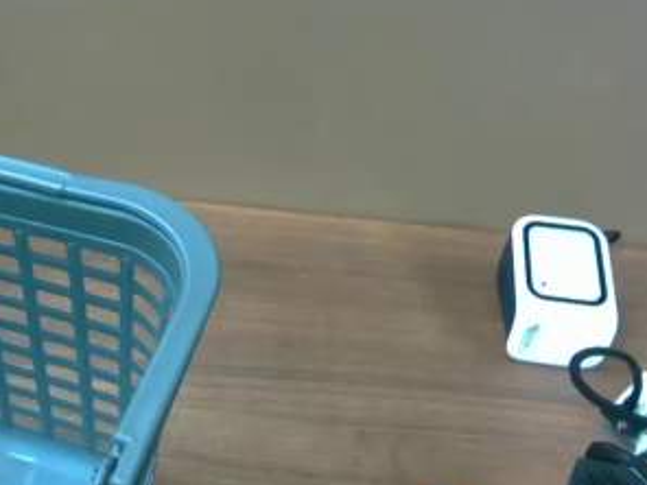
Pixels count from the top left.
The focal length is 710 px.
> Now find how far the spot at pixel (514, 230) is from the spot at pixel (394, 479). (Unit: cm)
Approximately 27.0 cm
> Now find how far the spot at pixel (283, 18) is from the spot at pixel (446, 1). (Unit: cm)
Approximately 14.9 cm
> Now find how far the spot at pixel (446, 418) is from the spot at pixel (276, 237). (Unit: cm)
Approximately 27.1 cm
> In terms of distance to the camera, which is greater: the spot at pixel (394, 479) or the spot at pixel (276, 237)?
The spot at pixel (276, 237)
